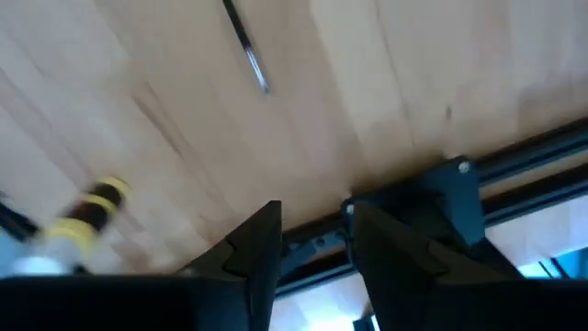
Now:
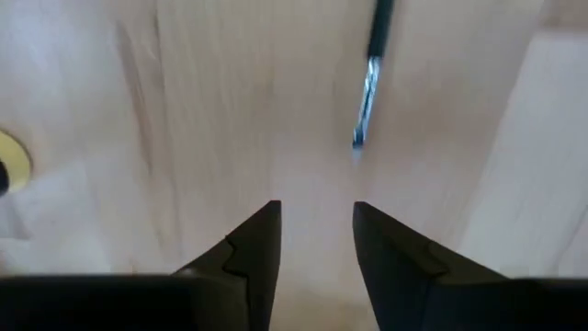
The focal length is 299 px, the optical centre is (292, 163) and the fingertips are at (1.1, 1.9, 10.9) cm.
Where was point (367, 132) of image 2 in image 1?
[267, 84]
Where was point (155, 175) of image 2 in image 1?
[186, 158]
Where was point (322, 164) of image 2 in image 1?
[256, 110]
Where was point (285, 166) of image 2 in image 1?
[241, 121]
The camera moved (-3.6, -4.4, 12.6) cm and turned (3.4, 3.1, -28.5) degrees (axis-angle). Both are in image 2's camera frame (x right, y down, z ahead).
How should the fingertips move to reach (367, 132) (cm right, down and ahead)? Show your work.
Match in image 1: (267, 84)
Lens distortion: small
Without the rotation = (267, 84) rotated by (-3.4, -3.1, 28.5) degrees = (288, 96)
Parallax in x = 288 - 367 = -79 px
Pixels from centre = 288 - 292 = -4 px
Depth = (focal length * move right - pixels from centre * move ahead) / parallax = (299 * (-3.6) - (-4) * 12.6) / (-79) = (-1076.4 - (-50.4)) / (-79) = -1026 / (-79) = 13.0 cm
Right of the camera = (x - centre x) * depth / focal length = (367 - 292) * 13.0 / 299 = 3.3 cm
Down from the camera = (y - centre y) * depth / focal length = (132 - 163) * 13.0 / 299 = -1.3 cm
Offset = (right, down, depth) - fingertips = (3.3, -1.3, 13.0) - (1.1, 1.9, 10.9) = (2.2, -3.2, 2.1) cm
Would the fingertips close on that exact spot? no
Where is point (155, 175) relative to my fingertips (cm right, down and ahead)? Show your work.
Match in image 1: (186, 158)
Lens distortion: small
Without the rotation = (186, 158) rotated by (-3.4, -3.1, 28.5) degrees = (180, 120)
Parallax in y = 120 - 175 = -55 px
Pixels from centre = 120 - 163 = -43 px
Depth = (focal length * move down - pixels from centre * move ahead) / parallax = (299 * (-4.4) - (-43) * 12.6) / (-55) = (-1315.6 - (-541.8)) / (-55) = -773.8 / (-55) = 14.1 cm
Right of the camera = (x - centre x) * depth / focal length = (155 - 292) * 14.1 / 299 = -6.5 cm
Down from the camera = (y - centre y) * depth / focal length = (175 - 163) * 14.1 / 299 = 0.6 cm
Offset = (right, down, depth) - fingertips = (-6.5, 0.6, 14.1) - (1.1, 1.9, 10.9) = (-7.6, -1.3, 3.2) cm
Would the fingertips close on that exact spot? no
